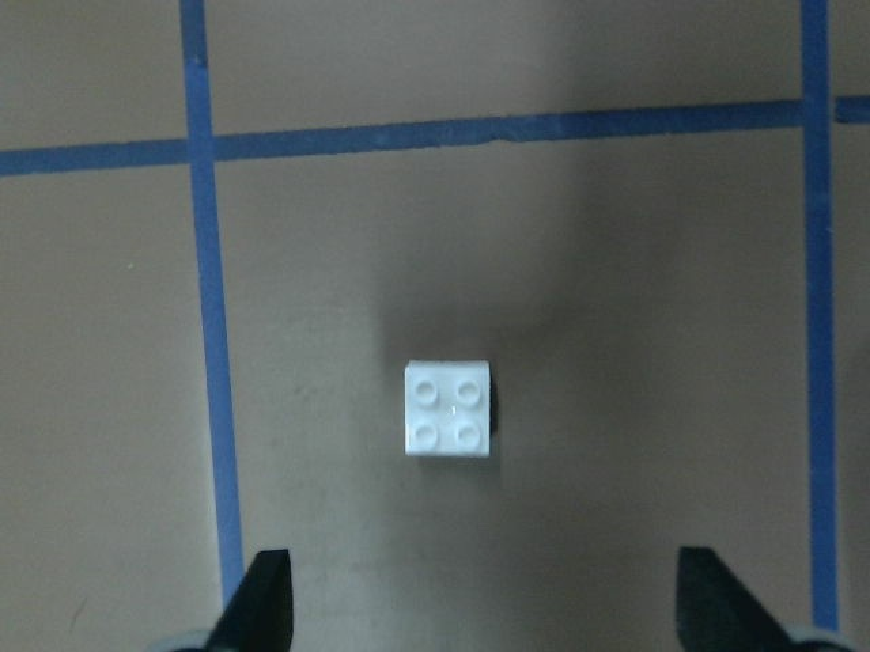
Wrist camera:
the block @ x=445, y=393 sideways distance from gripper - Left: 1.1 centimetres
axial distance tip to the block @ x=445, y=393 - 7.9 centimetres
fingers-to-block @ x=445, y=393 vertical offset, gripper frame - Up: 2.4 centimetres
